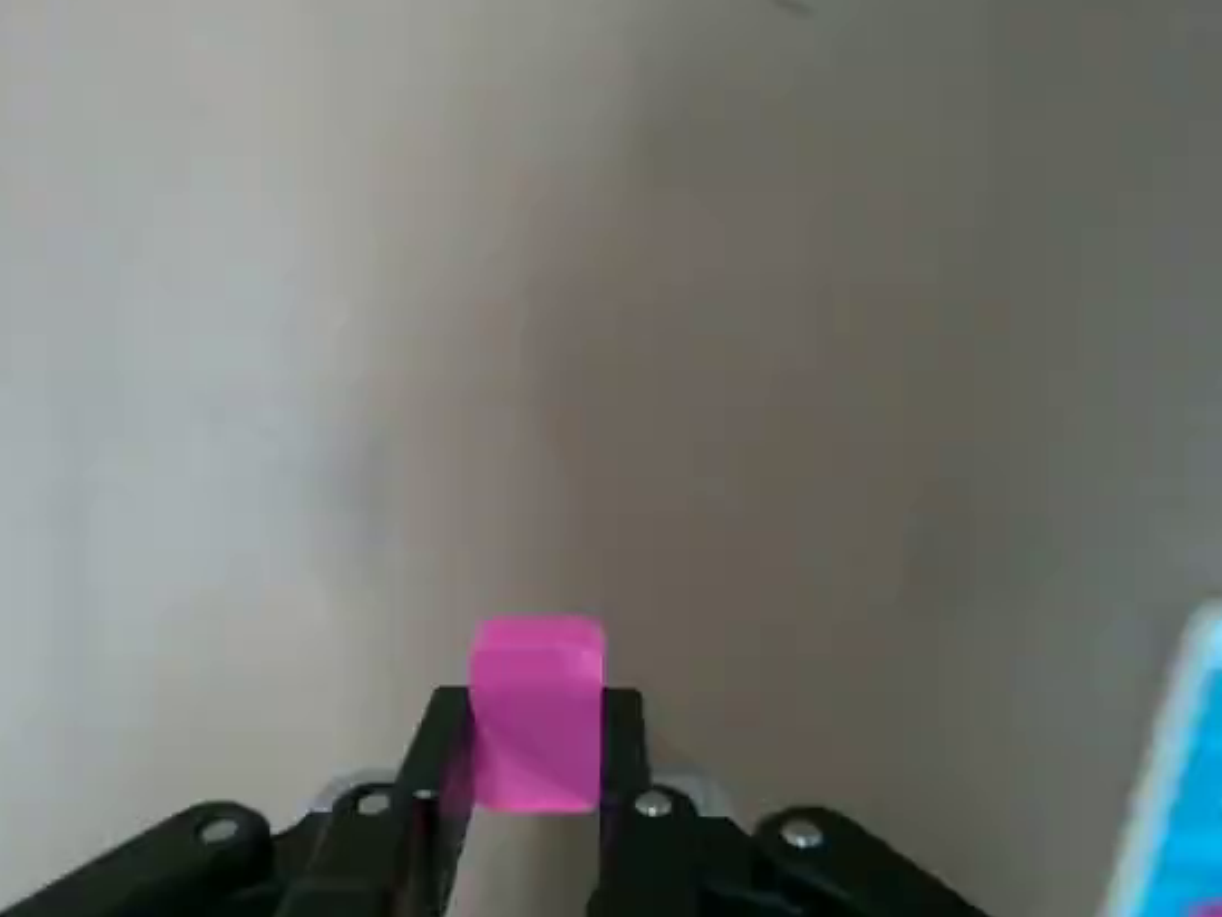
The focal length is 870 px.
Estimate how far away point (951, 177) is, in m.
0.19
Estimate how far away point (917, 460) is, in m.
0.20
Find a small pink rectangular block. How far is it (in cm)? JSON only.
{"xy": [534, 665], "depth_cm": 14.1}
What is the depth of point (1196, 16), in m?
0.18
